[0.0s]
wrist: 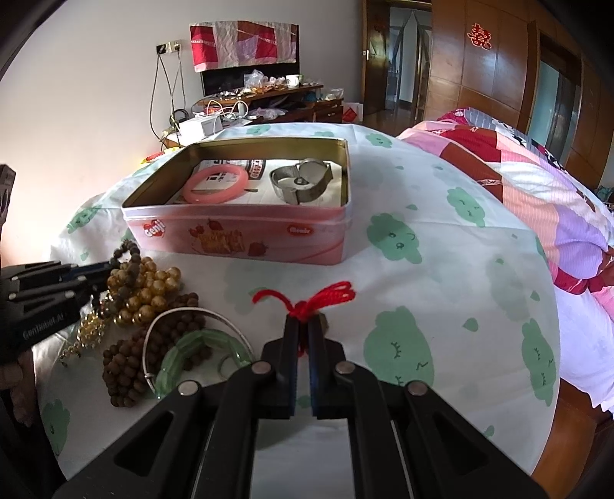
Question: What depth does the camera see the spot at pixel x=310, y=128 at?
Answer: 36.6 cm.

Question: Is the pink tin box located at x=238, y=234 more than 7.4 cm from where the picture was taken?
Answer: Yes.

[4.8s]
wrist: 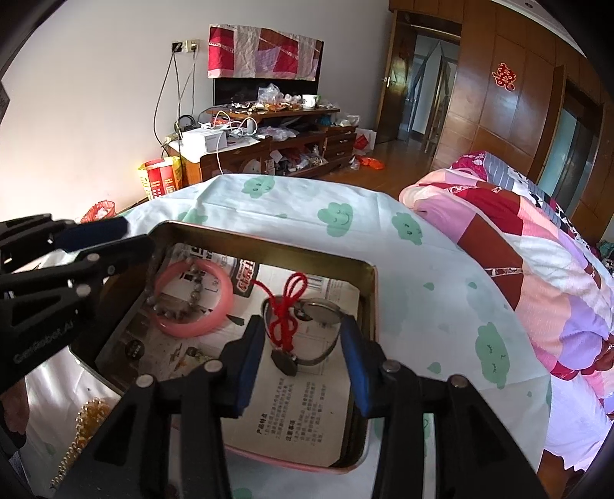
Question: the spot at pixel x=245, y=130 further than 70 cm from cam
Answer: Yes.

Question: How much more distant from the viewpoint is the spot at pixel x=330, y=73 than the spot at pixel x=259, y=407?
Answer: 145.4 cm.

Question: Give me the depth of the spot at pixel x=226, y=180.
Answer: 31.9 cm.

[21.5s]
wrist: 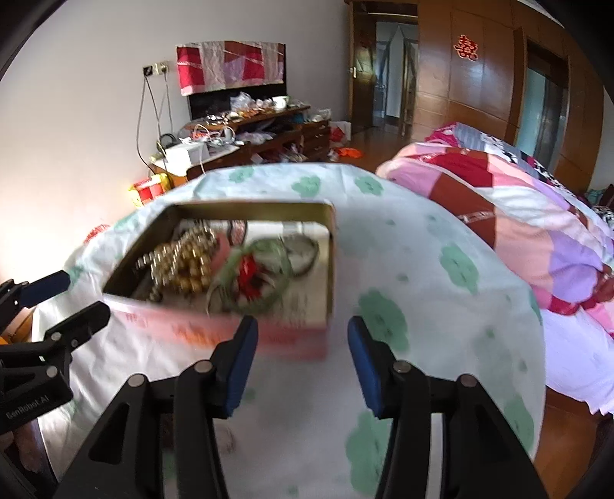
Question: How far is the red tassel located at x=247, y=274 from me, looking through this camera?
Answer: 19.5 cm.

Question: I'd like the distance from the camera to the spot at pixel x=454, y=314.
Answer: 17.2 cm.

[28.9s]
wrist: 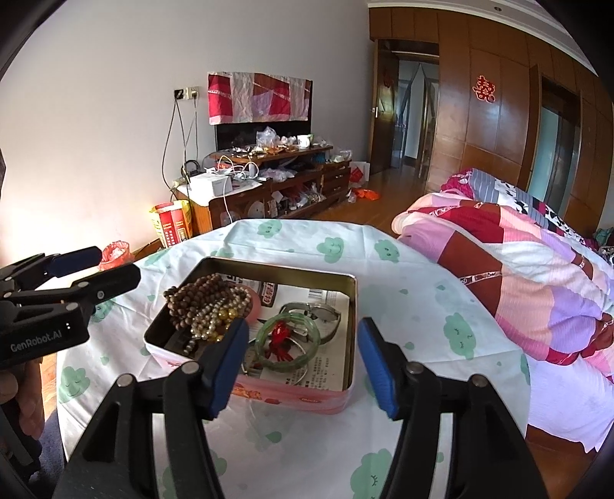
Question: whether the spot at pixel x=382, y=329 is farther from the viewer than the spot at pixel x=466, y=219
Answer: No.

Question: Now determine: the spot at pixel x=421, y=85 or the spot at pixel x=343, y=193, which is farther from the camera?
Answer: The spot at pixel x=421, y=85.

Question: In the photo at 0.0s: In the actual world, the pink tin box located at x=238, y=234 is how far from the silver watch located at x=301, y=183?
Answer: 10.1 cm.

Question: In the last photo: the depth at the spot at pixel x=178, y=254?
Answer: 35.2 cm.

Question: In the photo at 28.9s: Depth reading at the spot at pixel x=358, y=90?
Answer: 220.5 cm.

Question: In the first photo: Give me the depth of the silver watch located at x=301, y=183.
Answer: 22.8 cm.

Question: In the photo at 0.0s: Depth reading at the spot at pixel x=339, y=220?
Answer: 14.1 cm.

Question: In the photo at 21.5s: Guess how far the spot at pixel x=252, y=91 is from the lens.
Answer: 133.7 cm.

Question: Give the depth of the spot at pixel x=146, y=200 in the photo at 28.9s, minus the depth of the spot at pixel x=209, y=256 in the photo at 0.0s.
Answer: 102.9 cm.

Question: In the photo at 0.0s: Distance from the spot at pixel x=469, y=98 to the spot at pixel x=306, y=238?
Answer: 304.0 cm.

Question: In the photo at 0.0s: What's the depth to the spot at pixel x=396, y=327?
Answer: 13.2 cm.

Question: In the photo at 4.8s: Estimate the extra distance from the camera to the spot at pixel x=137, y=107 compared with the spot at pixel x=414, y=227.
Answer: 55.7 cm.

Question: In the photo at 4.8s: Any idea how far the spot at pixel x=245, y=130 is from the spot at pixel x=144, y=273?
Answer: 116.0 cm.

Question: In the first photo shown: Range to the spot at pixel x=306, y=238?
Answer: 15.3 cm.

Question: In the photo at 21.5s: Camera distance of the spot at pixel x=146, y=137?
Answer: 105.4 cm.

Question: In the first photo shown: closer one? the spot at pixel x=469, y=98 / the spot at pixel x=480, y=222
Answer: The spot at pixel x=480, y=222.

